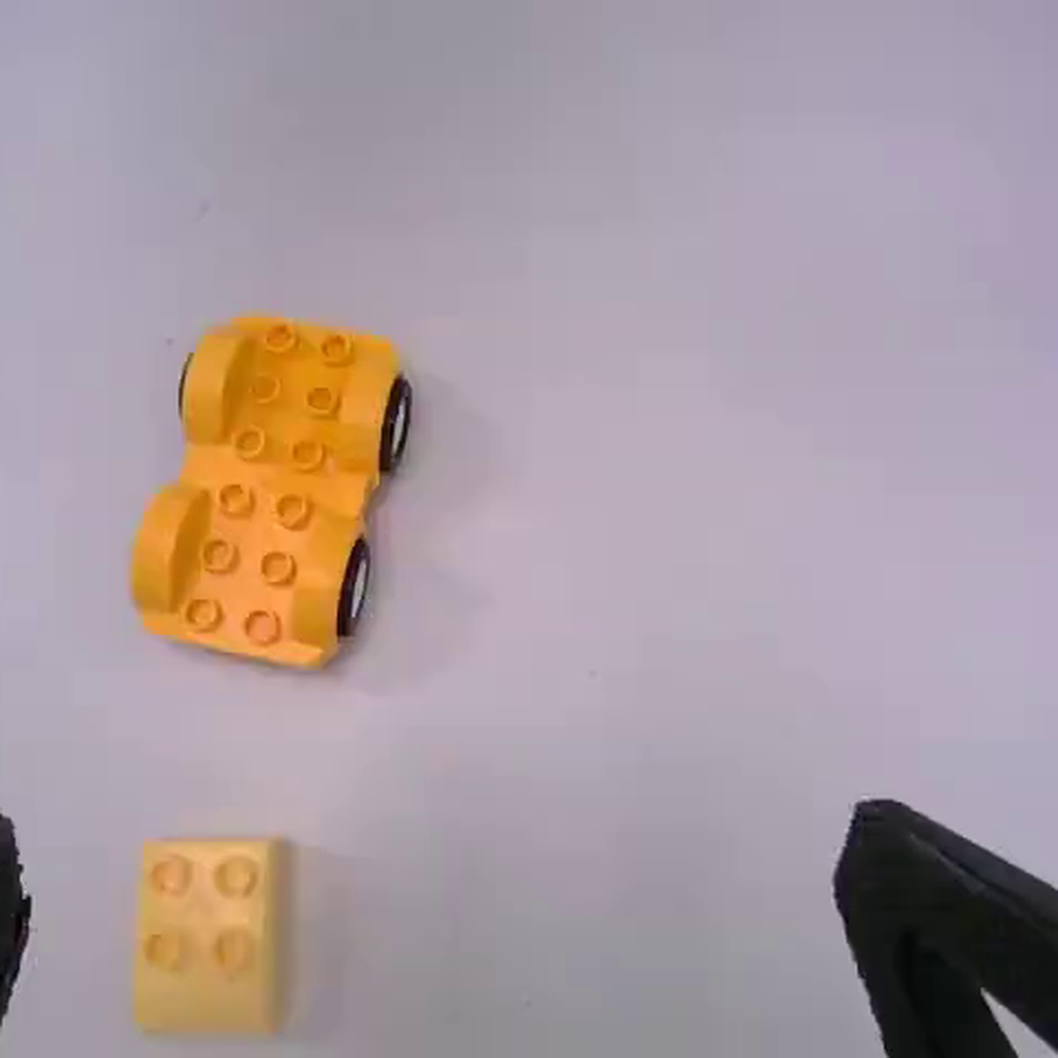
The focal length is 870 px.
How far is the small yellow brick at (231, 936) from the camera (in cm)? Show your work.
Actual span ≈ 3.6 cm
Edge pixels: (136, 933), (286, 938)
Span in pixels = √((286 − 136)² + (938 − 933)²) = 150 px
Depth = focal length × actual span / span in pixels = 870 × 3.6 / 150 = 20.9 cm
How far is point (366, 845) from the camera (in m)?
0.227
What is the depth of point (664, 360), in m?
0.261
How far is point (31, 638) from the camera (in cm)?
24.5
